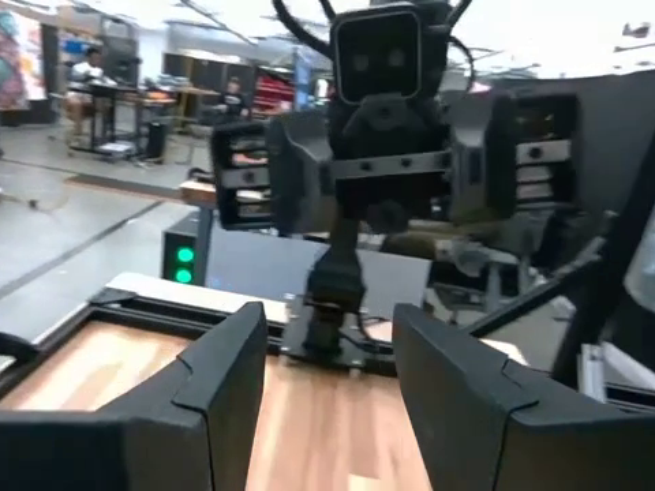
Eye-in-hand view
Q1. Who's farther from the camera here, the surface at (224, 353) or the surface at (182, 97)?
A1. The surface at (182, 97).

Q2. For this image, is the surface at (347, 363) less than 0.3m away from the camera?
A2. No.

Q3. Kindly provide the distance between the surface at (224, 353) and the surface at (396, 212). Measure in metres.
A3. 0.2m.

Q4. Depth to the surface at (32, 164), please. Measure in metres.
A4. 4.8m.

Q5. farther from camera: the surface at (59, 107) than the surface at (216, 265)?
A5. Yes.

